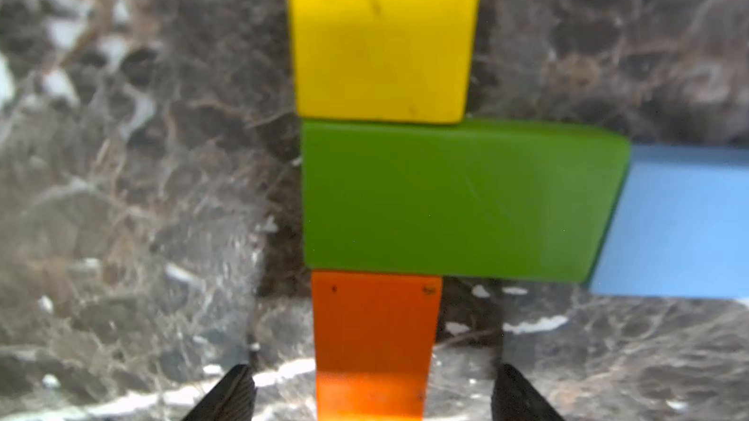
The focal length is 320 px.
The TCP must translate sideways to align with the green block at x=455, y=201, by 1.6 centimeters right.
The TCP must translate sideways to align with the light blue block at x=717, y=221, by 6.6 centimeters right.
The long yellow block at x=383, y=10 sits 8.9 centimeters from the gripper's fingertips.
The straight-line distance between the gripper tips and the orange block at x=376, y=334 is 2.9 centimeters.
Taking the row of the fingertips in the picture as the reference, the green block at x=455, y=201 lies above it.
